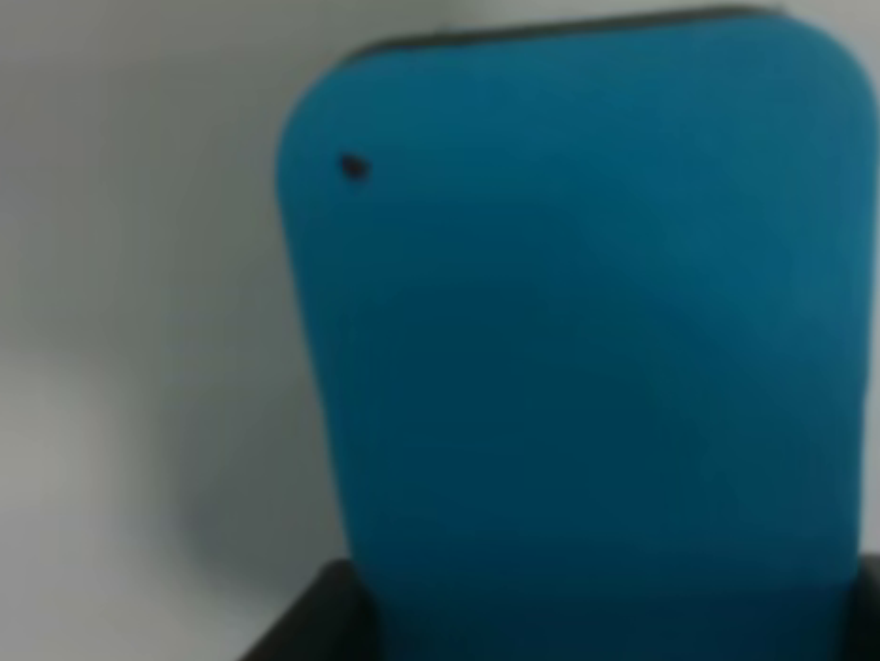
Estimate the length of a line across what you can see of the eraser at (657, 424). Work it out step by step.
True size ≈ 4.7 cm
Edges: (328, 424), (862, 424)
Size in pixels = 862 - 328 = 534 px
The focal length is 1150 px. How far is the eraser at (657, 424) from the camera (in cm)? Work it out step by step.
Depth = focal length * true size / size in pixels = 1150 * 4.7 / 534 = 10.1 cm
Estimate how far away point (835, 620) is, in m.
0.11
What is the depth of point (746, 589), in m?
0.11
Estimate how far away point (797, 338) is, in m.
0.10
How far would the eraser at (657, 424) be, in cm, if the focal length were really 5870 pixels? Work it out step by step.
Depth = focal length * true size / size in pixels = 5870 * 4.7 / 534 = 51.7 cm
